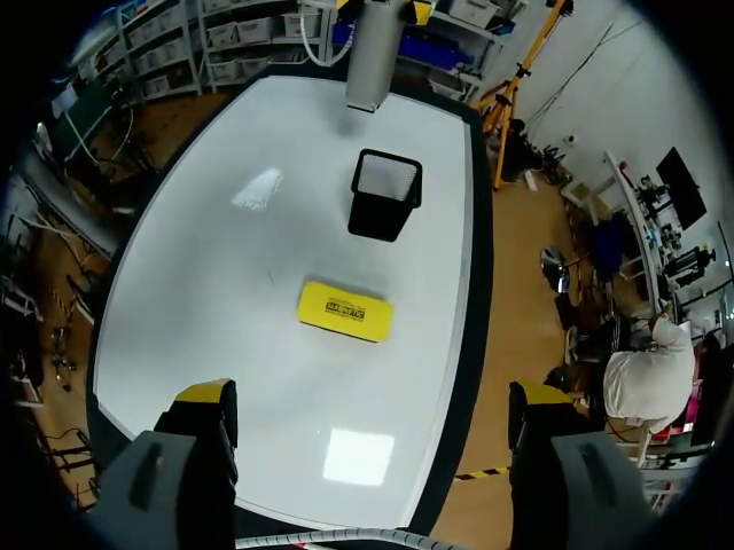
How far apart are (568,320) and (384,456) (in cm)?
172.2

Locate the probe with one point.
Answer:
(374, 64)

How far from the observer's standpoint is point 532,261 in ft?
4.634

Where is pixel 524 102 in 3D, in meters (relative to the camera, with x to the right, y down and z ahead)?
(1.445, -1.697, 1.483)

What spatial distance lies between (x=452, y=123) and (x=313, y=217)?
0.434m

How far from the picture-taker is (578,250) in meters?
1.541

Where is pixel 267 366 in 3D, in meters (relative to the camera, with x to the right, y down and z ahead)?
(-0.130, 0.106, 0.266)

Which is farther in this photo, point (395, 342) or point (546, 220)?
point (546, 220)

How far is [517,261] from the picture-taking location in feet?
4.540

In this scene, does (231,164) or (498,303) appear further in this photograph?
(498,303)

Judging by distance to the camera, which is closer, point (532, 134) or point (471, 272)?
point (471, 272)

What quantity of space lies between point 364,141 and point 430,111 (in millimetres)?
237

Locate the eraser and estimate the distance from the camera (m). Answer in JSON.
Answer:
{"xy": [343, 311], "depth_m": 0.277}

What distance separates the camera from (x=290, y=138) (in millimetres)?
381

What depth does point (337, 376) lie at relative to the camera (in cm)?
27.8

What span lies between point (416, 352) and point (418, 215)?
0.207 metres

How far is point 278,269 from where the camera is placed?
1.001 feet

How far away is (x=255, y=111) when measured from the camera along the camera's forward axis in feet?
1.297

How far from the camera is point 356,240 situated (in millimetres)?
338
